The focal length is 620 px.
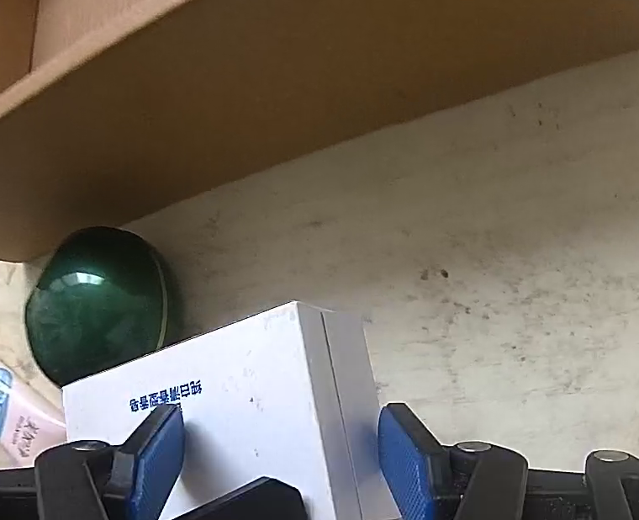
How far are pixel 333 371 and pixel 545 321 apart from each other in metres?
0.10

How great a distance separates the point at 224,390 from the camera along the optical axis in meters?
0.13

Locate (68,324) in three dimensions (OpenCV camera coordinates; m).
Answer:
(-0.101, 0.026, 0.239)

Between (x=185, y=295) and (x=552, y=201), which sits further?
(x=185, y=295)

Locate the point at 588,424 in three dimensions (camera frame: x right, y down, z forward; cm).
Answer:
(8.8, 5.3, 18.6)

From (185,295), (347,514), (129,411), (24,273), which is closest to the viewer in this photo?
(347,514)

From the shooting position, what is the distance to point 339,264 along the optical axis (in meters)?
0.24

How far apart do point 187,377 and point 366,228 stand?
0.401 feet

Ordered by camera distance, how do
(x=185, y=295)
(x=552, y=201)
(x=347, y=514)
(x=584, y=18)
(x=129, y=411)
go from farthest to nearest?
(x=185, y=295)
(x=552, y=201)
(x=584, y=18)
(x=129, y=411)
(x=347, y=514)

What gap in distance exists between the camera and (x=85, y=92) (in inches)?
7.33

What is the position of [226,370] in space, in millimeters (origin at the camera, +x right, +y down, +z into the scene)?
(-19, 23, 128)

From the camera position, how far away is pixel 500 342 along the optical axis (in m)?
0.21

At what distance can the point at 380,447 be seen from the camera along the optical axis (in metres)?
0.13

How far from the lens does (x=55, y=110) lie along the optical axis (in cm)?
19.3

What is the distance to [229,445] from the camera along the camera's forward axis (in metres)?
0.12

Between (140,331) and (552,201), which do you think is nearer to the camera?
(552,201)

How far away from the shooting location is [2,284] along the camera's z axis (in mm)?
350

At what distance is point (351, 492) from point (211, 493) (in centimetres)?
3.0

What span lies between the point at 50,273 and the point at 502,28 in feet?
0.65

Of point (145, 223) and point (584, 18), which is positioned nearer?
point (584, 18)

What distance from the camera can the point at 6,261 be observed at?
0.33 meters

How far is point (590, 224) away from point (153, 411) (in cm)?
15.2

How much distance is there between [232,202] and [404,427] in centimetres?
17.7
